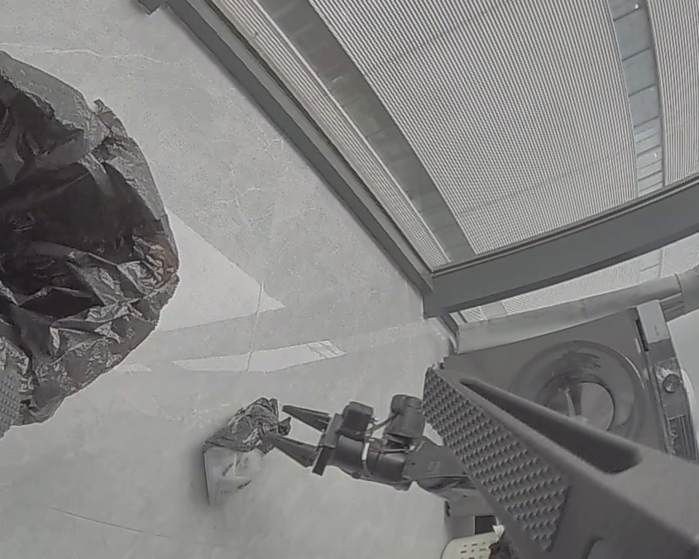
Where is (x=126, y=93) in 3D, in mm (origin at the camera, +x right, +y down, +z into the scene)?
(-378, -317, 624)

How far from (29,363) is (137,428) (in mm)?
363

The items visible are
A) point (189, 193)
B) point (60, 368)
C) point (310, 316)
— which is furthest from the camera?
point (310, 316)

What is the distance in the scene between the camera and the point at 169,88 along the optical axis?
72.9cm

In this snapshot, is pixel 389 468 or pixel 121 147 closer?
pixel 121 147

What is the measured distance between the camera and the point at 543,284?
1612 mm

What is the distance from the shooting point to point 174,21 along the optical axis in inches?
30.68

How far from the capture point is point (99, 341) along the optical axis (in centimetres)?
25.8

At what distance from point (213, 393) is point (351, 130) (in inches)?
32.19

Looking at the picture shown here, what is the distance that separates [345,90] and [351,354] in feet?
2.246

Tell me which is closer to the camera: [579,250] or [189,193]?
[189,193]

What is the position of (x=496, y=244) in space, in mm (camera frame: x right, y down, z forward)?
(560, -116, 1673)

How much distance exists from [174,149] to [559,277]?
1.404 metres

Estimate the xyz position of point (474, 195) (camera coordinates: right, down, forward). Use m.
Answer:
(0.418, -0.260, 1.435)

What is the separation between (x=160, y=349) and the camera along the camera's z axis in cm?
60.1

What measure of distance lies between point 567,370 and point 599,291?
45.9 centimetres

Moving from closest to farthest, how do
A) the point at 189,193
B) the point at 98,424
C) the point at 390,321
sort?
the point at 98,424 < the point at 189,193 < the point at 390,321

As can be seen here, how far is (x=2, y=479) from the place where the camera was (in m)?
0.361

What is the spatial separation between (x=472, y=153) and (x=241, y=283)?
2.735ft

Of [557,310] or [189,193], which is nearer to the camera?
[189,193]

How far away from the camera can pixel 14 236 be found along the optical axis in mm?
294

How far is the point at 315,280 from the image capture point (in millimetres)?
1067

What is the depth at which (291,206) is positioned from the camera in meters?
1.047
